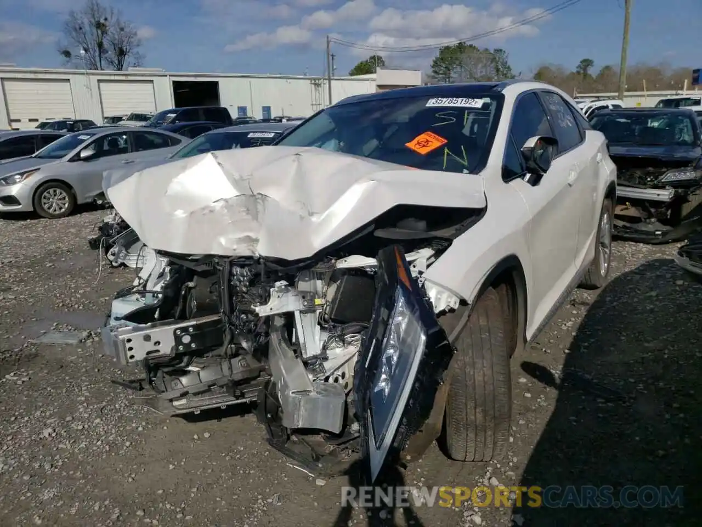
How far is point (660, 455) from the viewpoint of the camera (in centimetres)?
291

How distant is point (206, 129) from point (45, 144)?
3926 mm

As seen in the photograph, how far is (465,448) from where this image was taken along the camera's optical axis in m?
2.80

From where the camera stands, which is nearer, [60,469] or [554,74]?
[60,469]

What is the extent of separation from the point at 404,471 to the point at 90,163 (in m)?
10.0

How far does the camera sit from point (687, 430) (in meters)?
3.10

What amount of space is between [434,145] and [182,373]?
1980 mm

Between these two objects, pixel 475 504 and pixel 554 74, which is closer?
pixel 475 504

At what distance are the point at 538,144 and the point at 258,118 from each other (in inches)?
1626

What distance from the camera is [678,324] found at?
4504 millimetres

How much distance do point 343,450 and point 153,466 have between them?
3.75ft

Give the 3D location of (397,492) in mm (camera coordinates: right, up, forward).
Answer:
(234, -1152, 2748)

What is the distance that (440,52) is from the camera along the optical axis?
63.1 meters

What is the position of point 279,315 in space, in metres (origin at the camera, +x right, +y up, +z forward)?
(-0.35, -0.26, 2.68)

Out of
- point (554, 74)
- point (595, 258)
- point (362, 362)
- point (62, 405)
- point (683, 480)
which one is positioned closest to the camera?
point (362, 362)

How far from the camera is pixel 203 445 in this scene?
10.5 ft

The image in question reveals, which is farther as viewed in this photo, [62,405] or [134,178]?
[62,405]

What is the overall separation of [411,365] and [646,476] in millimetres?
1639

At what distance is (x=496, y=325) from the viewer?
2758mm

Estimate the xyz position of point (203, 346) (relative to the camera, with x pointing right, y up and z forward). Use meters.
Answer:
(-0.76, -0.43, 2.81)

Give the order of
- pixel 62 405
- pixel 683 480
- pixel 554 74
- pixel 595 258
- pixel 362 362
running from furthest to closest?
pixel 554 74
pixel 595 258
pixel 62 405
pixel 683 480
pixel 362 362

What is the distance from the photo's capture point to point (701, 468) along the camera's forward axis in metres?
2.80

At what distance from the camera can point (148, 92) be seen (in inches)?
1510
